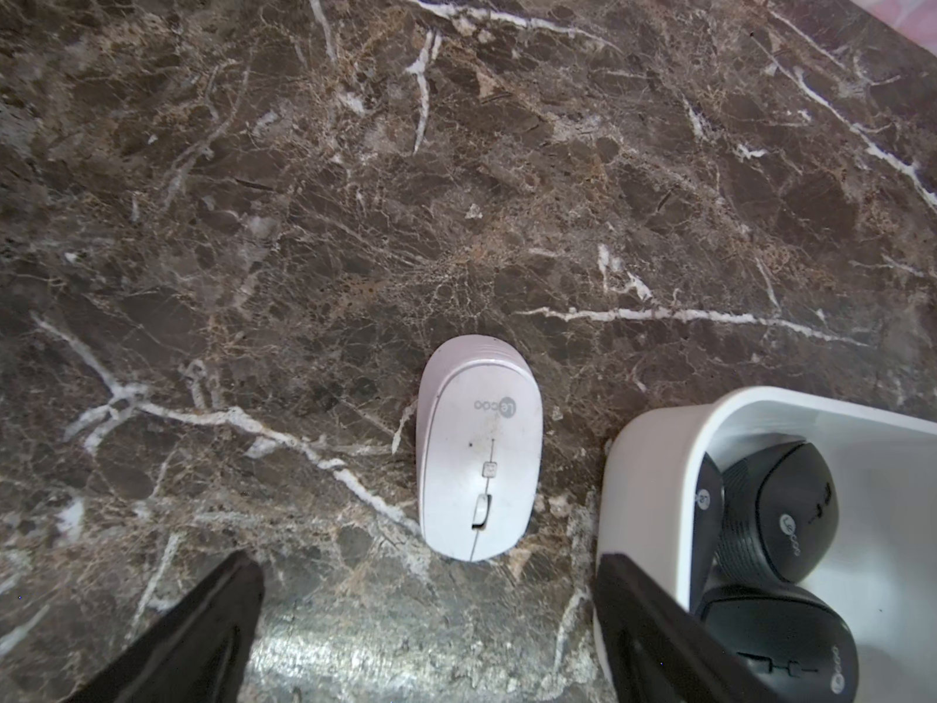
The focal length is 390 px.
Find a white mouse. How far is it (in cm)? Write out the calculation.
Pixel: (481, 399)
Endpoints: (416, 445), (540, 450)
Span in pixels = √((540 - 416)² + (450 - 445)²) = 124 px
Real span ≈ 5.7 cm
Depth = focal length × real span / span in pixels = 390 × 5.7 / 124 = 17.9 cm
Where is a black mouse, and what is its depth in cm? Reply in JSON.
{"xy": [782, 499], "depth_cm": 20.5}
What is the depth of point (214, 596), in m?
0.075
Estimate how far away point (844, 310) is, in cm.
27.9
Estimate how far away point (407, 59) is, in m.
0.217
